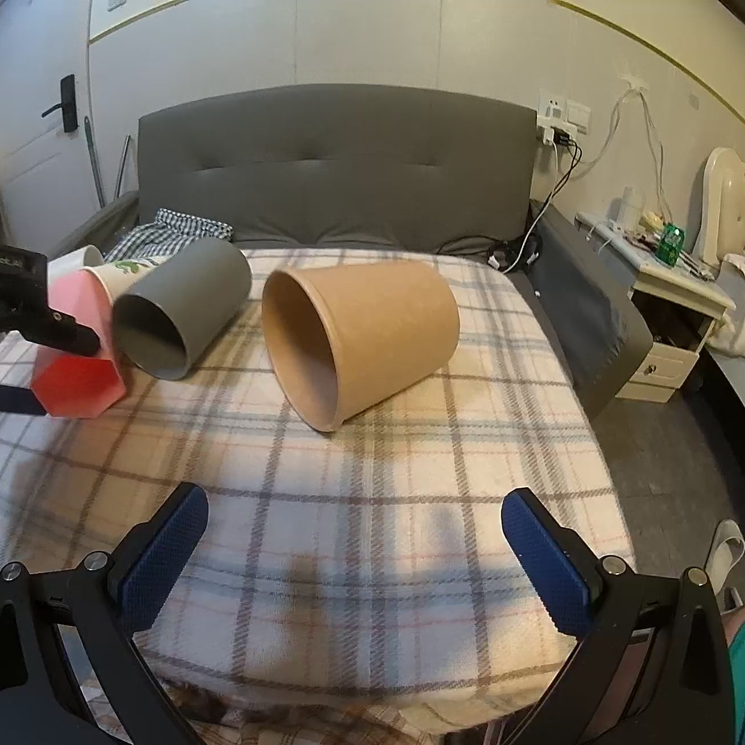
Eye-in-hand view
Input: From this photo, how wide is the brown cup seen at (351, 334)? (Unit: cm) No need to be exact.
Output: About 7cm, judging by the image.
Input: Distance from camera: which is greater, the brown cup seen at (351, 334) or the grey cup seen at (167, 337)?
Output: It's the grey cup.
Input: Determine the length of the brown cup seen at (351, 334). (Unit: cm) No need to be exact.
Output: around 12cm
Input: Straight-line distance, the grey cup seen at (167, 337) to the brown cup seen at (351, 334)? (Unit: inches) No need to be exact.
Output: 7in
